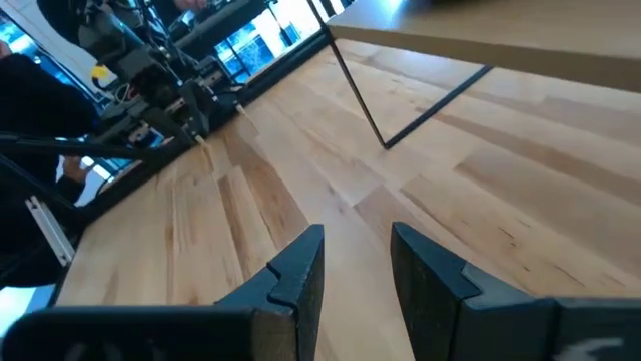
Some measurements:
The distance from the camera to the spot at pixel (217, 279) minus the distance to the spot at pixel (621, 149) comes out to 123 millimeters.
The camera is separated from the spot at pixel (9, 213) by 666 millimeters.
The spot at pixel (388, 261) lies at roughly 266 millimeters from the camera.
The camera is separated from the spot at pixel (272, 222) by 378 millimeters.
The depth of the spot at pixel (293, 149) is 472 millimeters.
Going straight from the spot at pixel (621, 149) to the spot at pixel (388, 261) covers 187 millimeters.
